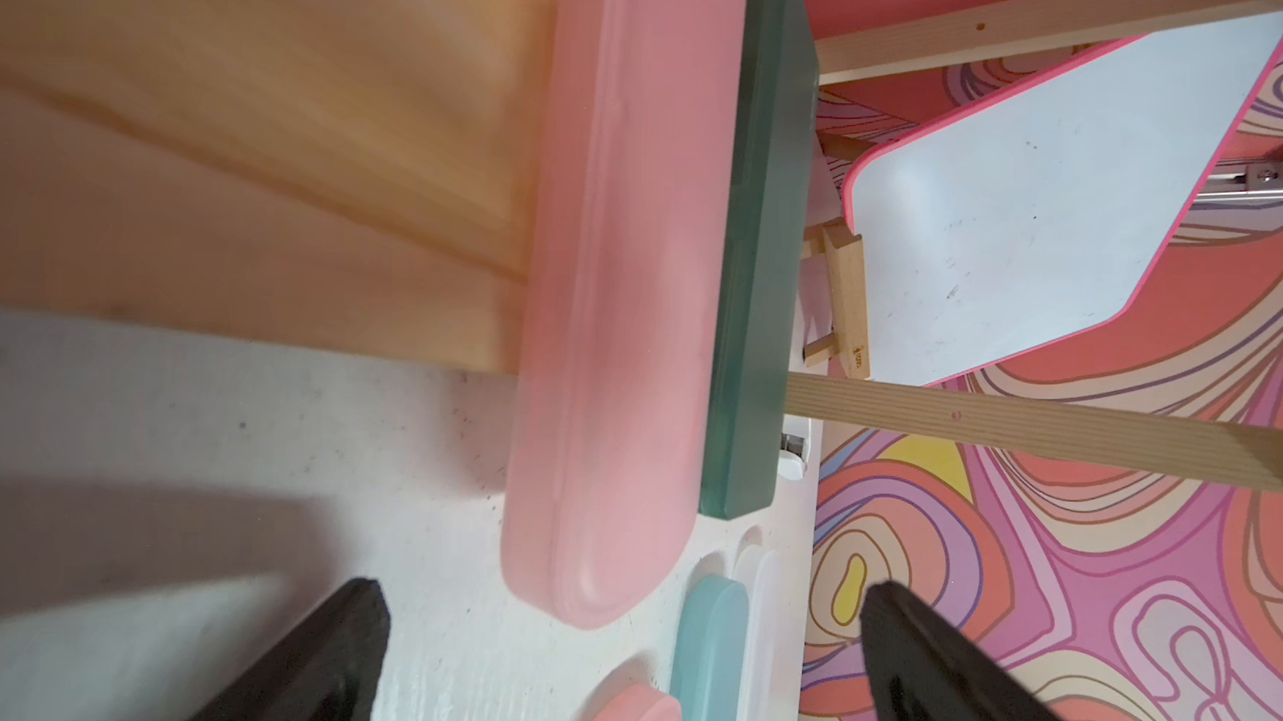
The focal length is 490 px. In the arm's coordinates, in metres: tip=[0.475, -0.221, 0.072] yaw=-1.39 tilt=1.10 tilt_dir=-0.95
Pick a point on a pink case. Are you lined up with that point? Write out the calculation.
Pink case: at (609, 356)
Going straight down, the gripper lands at: (433, 539)
Gap right in the image ≈ 0.016 m
Gap up in the image ≈ 0.044 m
Image right, in the arm's axes = (cos(yaw), sin(yaw)) = (cos(-1.39), sin(-1.39)) = (0.180, -0.984)
Image up, in the arm's axes = (-sin(yaw), cos(yaw)) = (0.984, 0.180)
Move = gap right × image right + gap up × image up = 0.016 × (0.180, -0.984) + 0.044 × (0.984, 0.180) = (0.046, -0.008) m
Goal = tip + move = (0.475, -0.221) + (0.046, -0.008) = (0.521, -0.229) m
Length of the move = √(0.046² + (-0.008)²) = 0.047 m
Lined up (within 0.02 m)? 0.047 ≥ 0.02, so no
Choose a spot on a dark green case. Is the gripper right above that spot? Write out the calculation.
Dark green case: at (756, 241)
Going straight down, the gripper lands at: (433, 539)
Gap right in the image ≈ 0.098 m
Gap up in the image ≈ 0.075 m
Image right, in the arm's axes = (cos(yaw), sin(yaw)) = (cos(-1.39), sin(-1.39)) = (0.180, -0.984)
Image up, in the arm's axes = (-sin(yaw), cos(yaw)) = (0.984, 0.180)
Move = gap right × image right + gap up × image up = 0.098 × (0.180, -0.984) + 0.075 × (0.984, 0.180) = (0.091, -0.083) m
Goal = tip + move = (0.475, -0.221) + (0.091, -0.083) = (0.566, -0.304) m
Length of the move = √(0.091² + (-0.083)²) = 0.123 m
Lined up (within 0.02 m)? 0.123 ≥ 0.02, so no
